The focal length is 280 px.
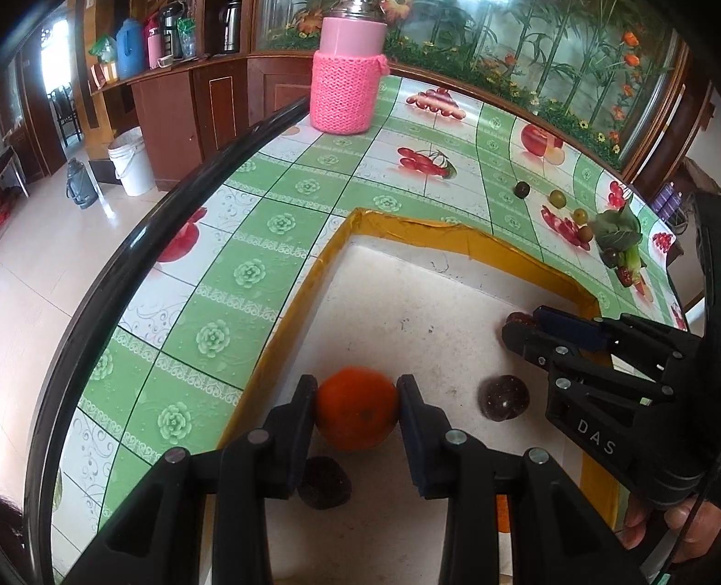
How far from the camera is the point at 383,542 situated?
0.301ft

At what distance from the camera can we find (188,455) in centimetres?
6.0

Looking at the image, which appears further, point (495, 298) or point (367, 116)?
point (367, 116)

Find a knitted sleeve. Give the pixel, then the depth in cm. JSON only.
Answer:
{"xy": [348, 71], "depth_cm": 22.2}

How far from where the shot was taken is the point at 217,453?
0.216 feet

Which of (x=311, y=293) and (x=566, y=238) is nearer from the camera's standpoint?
(x=311, y=293)

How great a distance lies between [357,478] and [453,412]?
0.199ft

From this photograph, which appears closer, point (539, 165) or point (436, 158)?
point (436, 158)

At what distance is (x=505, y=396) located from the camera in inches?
4.94

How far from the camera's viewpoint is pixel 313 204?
0.210 meters

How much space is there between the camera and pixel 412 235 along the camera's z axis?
170 mm

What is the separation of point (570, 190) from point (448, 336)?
0.406m

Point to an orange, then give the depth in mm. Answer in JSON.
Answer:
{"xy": [358, 407], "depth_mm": 94}

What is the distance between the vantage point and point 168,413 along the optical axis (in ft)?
0.357

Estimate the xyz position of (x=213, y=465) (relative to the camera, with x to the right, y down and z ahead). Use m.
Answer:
(-0.042, 0.049, 0.061)

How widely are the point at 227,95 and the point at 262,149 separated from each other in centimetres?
108.0

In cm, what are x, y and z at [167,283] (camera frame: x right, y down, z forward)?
(-12.2, -0.7, 14.9)

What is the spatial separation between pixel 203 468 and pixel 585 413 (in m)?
0.128

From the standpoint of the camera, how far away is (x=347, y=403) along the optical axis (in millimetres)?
95
